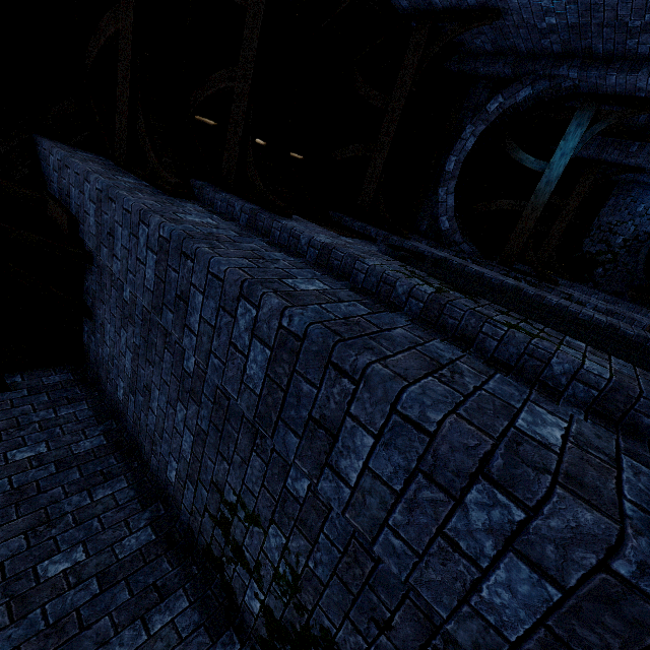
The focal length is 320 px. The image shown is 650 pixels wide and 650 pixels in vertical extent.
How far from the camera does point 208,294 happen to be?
7.10 ft

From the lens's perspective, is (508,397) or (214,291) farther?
(214,291)

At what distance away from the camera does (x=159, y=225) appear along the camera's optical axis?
2.51m

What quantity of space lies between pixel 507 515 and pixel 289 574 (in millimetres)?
1997

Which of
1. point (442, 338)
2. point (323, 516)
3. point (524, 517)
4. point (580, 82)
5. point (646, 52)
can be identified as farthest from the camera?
point (580, 82)

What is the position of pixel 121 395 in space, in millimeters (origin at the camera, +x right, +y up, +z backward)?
(-2788, -966, -4449)

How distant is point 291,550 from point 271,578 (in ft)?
1.51

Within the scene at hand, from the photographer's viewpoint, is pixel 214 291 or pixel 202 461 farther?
pixel 202 461

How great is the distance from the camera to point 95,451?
4.21 metres

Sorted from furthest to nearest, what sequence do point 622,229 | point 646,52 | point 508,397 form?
point 622,229 > point 646,52 > point 508,397

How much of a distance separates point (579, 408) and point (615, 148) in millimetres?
14255

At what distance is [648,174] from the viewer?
13039 mm

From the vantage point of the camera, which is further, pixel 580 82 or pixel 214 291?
pixel 580 82

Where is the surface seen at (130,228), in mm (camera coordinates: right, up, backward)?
(-1721, 858, -2875)

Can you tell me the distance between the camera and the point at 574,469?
1.16m

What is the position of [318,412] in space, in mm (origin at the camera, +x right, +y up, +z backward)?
(-33, -440, -1627)

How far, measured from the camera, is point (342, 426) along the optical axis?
153cm

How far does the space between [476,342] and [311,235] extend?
2327mm

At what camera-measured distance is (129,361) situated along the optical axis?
4.09 metres

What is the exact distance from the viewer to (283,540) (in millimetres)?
2424

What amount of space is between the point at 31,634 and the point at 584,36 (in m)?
11.9

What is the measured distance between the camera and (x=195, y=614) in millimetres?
3064

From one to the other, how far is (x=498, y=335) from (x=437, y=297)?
0.64m
